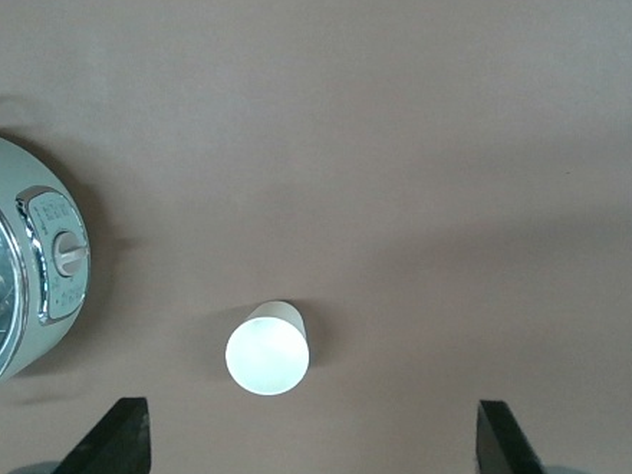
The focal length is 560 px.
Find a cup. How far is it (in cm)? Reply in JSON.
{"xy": [267, 349], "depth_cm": 51.3}
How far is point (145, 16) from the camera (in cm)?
54.2
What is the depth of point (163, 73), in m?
0.552
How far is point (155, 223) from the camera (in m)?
0.576
